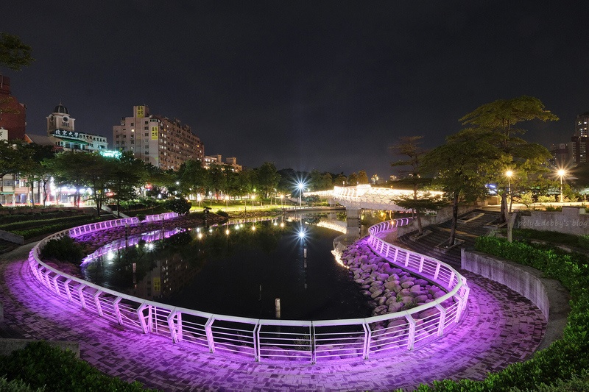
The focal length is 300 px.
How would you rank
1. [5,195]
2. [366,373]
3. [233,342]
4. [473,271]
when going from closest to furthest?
1. [366,373]
2. [233,342]
3. [473,271]
4. [5,195]

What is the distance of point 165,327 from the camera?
10781 millimetres

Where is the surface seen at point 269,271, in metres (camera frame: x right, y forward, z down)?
(-2.06, 24.08, 6.08)

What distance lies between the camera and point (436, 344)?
8961 mm

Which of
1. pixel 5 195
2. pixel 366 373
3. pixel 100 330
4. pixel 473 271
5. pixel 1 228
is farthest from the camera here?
pixel 5 195

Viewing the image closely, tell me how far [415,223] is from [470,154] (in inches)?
520

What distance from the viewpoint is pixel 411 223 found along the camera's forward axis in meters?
32.4

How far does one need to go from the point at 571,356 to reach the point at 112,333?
12.2 m

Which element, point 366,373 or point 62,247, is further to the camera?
point 62,247

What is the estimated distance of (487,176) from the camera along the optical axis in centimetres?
1922

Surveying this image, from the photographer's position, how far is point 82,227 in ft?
117

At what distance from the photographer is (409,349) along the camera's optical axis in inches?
344

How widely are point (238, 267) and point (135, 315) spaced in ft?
40.0

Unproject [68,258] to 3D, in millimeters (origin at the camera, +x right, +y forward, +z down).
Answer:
(-18249, 23969, 5045)

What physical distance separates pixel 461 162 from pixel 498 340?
46.5 ft

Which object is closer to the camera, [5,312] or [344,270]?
[5,312]

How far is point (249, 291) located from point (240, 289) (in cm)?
76

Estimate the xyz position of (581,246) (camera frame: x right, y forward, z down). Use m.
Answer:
(14.76, 15.30, 2.58)

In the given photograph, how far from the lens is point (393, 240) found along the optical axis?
28188 mm

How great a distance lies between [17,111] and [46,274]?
10654mm

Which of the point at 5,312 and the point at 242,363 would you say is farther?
the point at 5,312

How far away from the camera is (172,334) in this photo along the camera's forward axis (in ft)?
29.5

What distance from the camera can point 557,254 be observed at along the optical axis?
13086 mm
